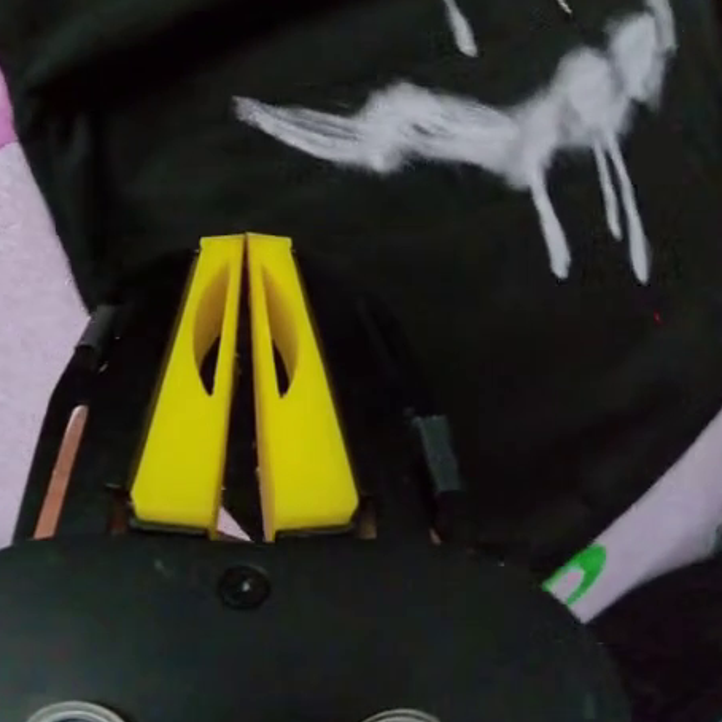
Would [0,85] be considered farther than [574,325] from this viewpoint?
No

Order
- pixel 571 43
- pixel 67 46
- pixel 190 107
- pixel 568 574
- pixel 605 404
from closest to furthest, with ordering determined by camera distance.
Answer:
pixel 67 46, pixel 190 107, pixel 571 43, pixel 605 404, pixel 568 574

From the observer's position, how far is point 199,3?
0.462ft

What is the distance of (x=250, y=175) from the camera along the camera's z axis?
0.633 feet

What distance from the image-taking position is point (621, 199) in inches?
10.53

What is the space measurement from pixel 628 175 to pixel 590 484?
22.1cm

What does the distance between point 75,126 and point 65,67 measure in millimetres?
28

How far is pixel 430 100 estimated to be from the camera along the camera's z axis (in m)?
0.209

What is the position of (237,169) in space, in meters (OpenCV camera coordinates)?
(-0.056, -0.089, 0.190)

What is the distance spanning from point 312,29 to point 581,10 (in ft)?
0.624

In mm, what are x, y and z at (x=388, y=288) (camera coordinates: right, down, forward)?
(15, -36, 232)

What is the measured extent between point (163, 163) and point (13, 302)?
0.111 metres

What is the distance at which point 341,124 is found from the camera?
0.198 meters

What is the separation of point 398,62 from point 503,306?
0.475 feet

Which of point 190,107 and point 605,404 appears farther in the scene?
point 605,404

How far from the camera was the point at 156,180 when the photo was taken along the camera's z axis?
0.587ft

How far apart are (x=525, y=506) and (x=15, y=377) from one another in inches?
13.23

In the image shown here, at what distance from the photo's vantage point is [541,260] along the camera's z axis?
257mm

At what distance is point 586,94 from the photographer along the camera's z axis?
238 mm

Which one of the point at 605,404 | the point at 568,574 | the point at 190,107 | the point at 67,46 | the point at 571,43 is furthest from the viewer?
the point at 568,574

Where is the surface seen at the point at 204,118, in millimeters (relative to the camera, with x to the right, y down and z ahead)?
(-70, -112, 177)

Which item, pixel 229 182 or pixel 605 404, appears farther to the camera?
pixel 605 404

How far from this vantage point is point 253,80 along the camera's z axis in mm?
179
